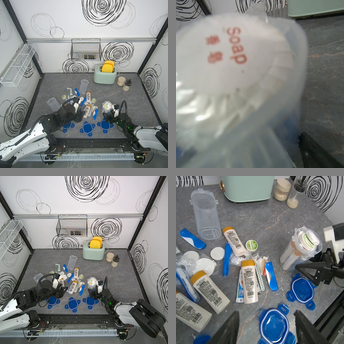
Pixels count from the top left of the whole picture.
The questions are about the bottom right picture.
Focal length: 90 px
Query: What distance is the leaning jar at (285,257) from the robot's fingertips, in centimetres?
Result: Around 23.7 cm
